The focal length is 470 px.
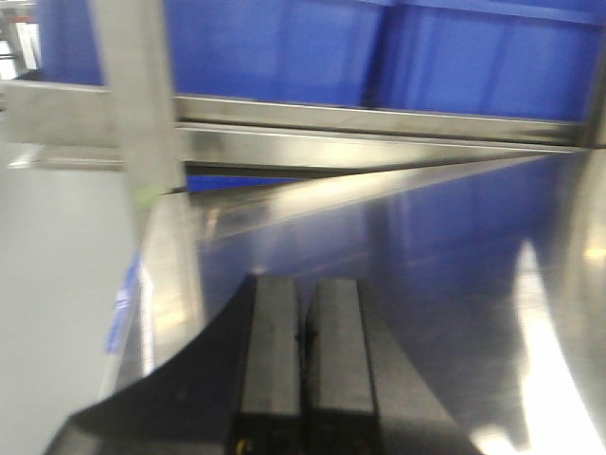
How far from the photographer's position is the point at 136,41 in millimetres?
456

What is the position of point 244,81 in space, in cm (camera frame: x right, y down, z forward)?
(-6.5, -17.1, 64.0)

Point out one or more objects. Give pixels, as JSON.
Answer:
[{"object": "mirror-like steel tabletop", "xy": [426, 266]}]

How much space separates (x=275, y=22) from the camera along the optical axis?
61.5 centimetres

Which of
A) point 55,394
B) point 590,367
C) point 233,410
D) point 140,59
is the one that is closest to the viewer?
point 233,410

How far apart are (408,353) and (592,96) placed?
620mm

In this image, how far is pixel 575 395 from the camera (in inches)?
11.89

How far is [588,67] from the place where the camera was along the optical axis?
73.0 cm

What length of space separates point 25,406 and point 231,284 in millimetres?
1645

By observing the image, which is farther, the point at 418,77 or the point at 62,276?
the point at 62,276

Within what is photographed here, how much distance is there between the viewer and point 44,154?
0.57 metres

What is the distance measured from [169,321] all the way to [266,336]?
1.017 feet

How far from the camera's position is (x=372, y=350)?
87mm

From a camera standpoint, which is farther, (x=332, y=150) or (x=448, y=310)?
(x=332, y=150)

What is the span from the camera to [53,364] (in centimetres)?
180.3

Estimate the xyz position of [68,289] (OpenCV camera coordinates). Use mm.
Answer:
(-993, 366, 2092)

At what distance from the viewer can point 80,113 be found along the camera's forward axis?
20.80 inches

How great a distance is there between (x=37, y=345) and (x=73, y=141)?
1647mm
